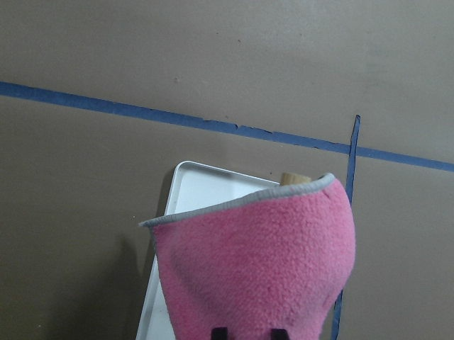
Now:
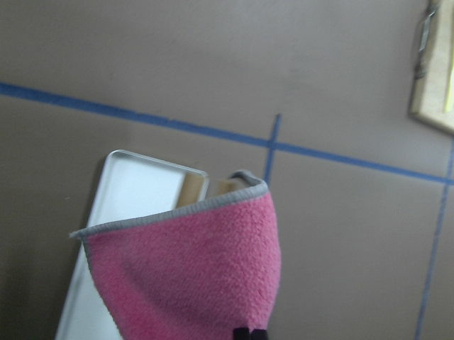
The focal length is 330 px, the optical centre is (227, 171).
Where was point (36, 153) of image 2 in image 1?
[100, 168]
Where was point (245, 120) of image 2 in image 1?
[321, 123]
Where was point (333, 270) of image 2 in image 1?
[433, 298]
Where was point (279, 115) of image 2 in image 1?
[359, 116]
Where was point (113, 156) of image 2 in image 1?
[181, 168]
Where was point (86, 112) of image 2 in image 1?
[151, 122]
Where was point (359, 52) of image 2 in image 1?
[442, 41]
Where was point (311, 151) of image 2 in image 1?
[398, 156]
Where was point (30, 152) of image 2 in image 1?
[94, 167]
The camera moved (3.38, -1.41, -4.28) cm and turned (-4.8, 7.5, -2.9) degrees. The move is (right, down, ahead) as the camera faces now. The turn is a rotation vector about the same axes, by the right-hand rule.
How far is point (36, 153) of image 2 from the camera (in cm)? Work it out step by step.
Match in image 1: (100, 168)
Lens distortion: small
Corrected for the turn = (100, 168) rotated by (4.8, -7.5, 2.9) degrees = (48, 131)
Shift in y = 131 - 153 = -22 px
Pixels from centre = 131 - 171 = -40 px
Depth = (focal length * move down - pixels from centre * move ahead) / shift = (330 * (-1.41) - (-40) * (-4.28)) / (-22) = (-465.3 - 171.2) / (-22) = -636.5 / (-22) = 28.9 cm
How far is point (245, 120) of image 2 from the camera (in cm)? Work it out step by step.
Match in image 1: (321, 123)
Lens distortion: small
Corrected for the turn = (321, 123) rotated by (4.8, -7.5, 2.9) degrees = (280, 100)
Shift in x = 280 - 245 = 35 px
Pixels from centre = 280 - 227 = 53 px
Depth = (focal length * move right - pixels from centre * move ahead) / shift = (330 * 3.38 - 53 * (-4.28)) / 35 = (1115.4 - (-226.84)) / 35 = 1342.24 / 35 = 38.3 cm
